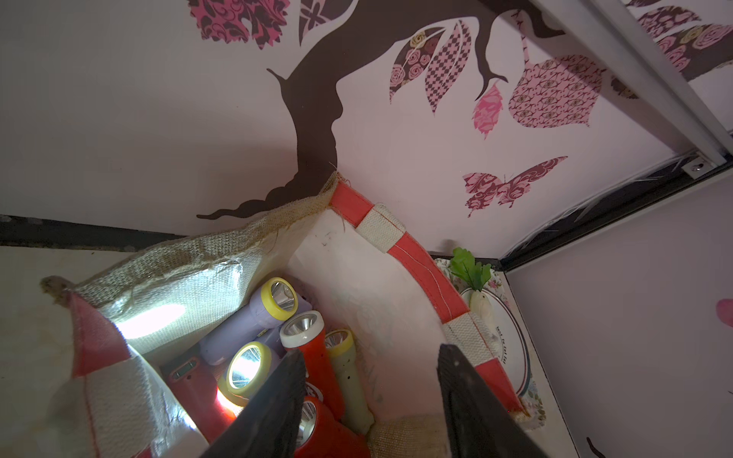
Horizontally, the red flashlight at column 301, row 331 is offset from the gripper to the left.
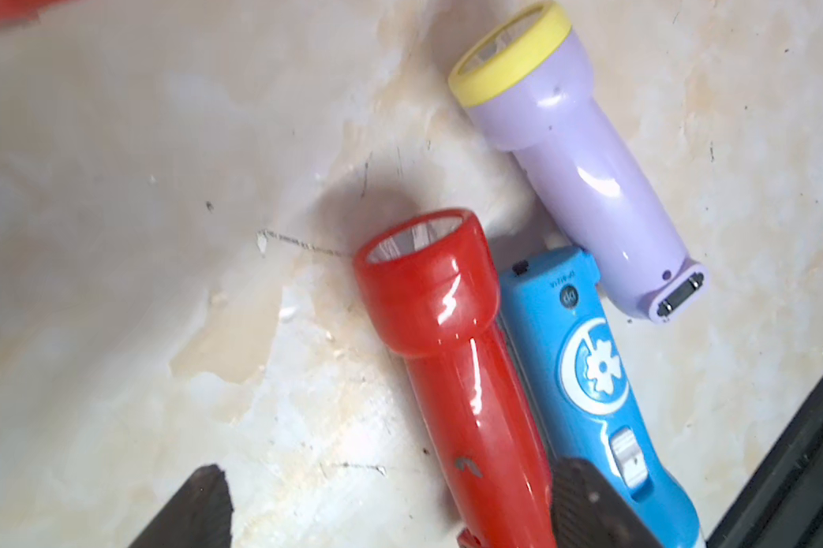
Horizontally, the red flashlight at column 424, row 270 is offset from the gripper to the right.
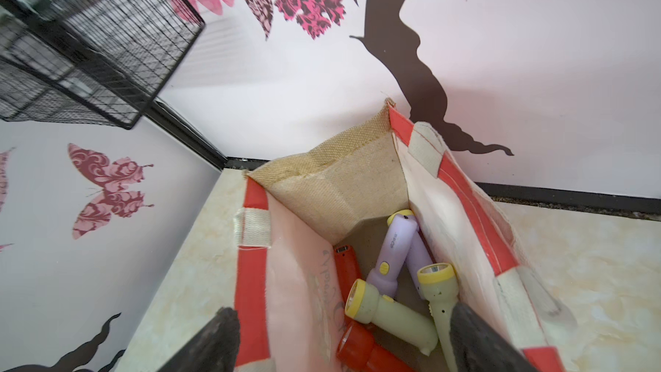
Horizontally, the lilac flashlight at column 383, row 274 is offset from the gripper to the right.
